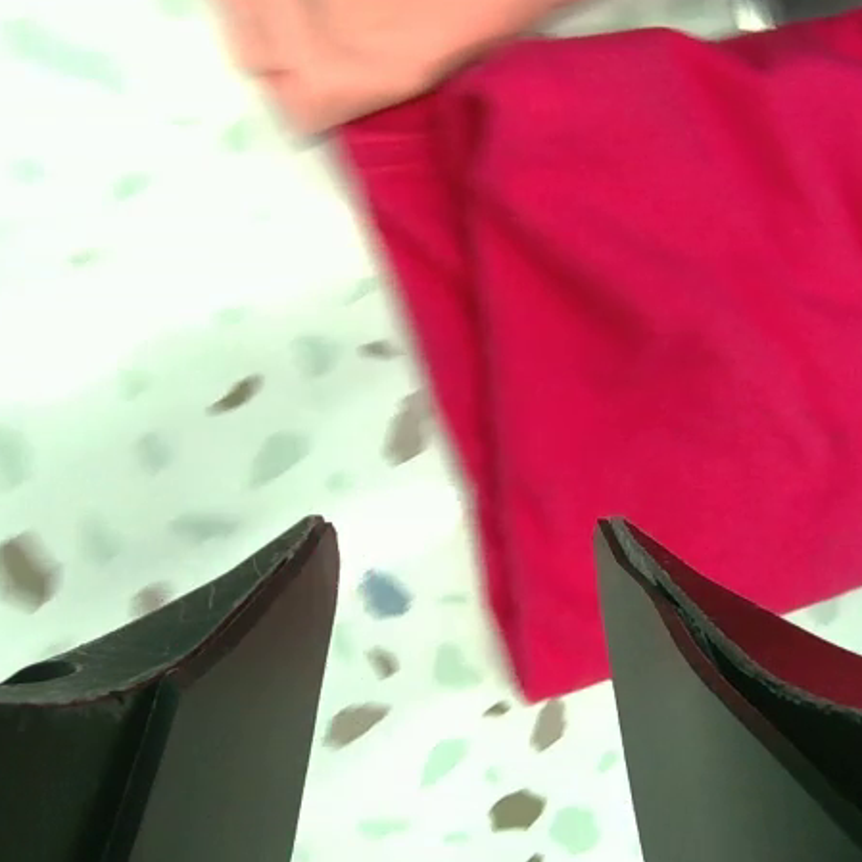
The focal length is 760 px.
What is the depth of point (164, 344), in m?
0.214
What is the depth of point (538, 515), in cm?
24.5
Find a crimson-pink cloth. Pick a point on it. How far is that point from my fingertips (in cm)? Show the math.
Where the fingertips would meet: pixel (463, 534), depth ≈ 14.9 cm
Crimson-pink cloth: pixel (692, 263), depth ≈ 24.9 cm
Forward = object depth − fingertip depth = 24.9 − 14.9 = 10.0 cm
Right of the fingertips ≈ 7.5 cm
Down from the fingertips ≈ -7.7 cm
Total distance = √(forward² + right² + down²) = √(10.0² + 7.5² + (-7.7)²) = 14.7 cm
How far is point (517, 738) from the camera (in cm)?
26.9
